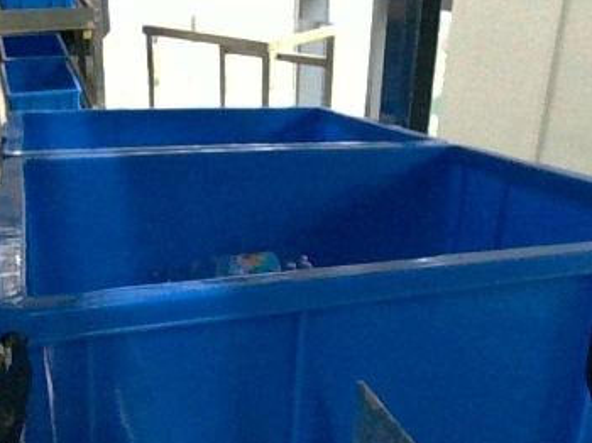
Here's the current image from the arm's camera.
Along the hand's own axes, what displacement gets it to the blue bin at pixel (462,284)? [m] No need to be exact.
It's 0.10 meters to the right, 0.15 meters down and 0.20 meters forward in the gripper's frame.
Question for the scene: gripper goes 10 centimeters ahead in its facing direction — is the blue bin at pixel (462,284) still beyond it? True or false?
true
